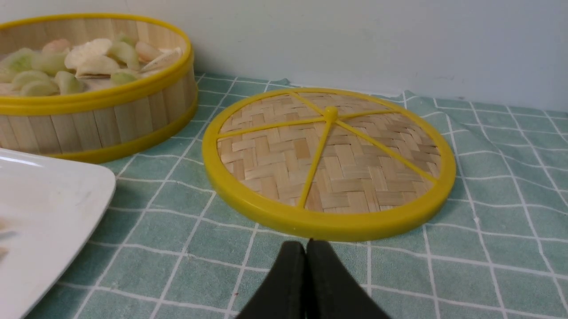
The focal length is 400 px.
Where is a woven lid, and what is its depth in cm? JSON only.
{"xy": [324, 149], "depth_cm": 36.7}
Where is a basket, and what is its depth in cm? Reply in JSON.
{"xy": [93, 126], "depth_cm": 36.3}
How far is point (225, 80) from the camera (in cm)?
54.1
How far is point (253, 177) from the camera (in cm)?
33.6
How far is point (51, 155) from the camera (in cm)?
36.5
